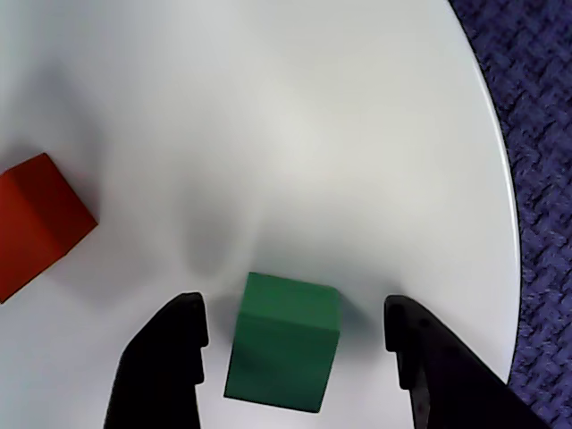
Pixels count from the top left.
Q: If this photo were printed on thin paper and viewed from the back against a light, which side would the red-orange cube at (45, 219) be on, right or left?
(A) right
(B) left
A: (A) right
Q: Dragging a cursor across the photo from the left edge to the right edge, which would it pass first, the red-orange cube at (45, 219) or the green cube at (287, 334)?
(A) the red-orange cube
(B) the green cube
A: (A) the red-orange cube
